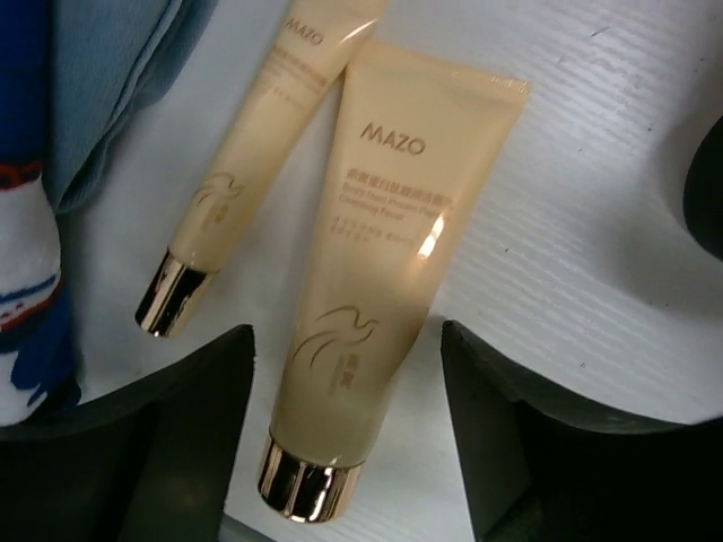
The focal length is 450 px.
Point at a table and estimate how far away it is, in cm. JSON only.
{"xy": [610, 225], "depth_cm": 13.6}
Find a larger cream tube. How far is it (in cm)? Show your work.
Location: (384, 260)
Opposite edges: (261, 480), (447, 62)
Apparent size = sqrt((447 - 261)**2 + (480 - 62)**2) = 458 px
Actual size ~ 13.7 cm
Depth = focal length * actual size / apparent size = 450 * 13.7 / 458 = 13.5 cm
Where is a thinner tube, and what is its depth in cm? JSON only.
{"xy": [254, 169], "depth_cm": 13.3}
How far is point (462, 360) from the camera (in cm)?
11.6
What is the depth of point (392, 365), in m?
0.129
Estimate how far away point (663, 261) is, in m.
0.136
